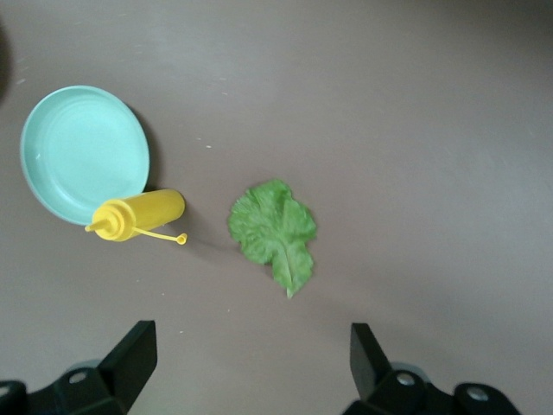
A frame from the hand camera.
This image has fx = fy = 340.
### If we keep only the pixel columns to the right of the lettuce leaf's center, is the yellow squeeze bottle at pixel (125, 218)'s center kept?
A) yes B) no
B

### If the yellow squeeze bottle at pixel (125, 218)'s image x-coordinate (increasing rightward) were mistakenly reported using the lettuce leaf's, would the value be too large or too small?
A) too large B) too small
A

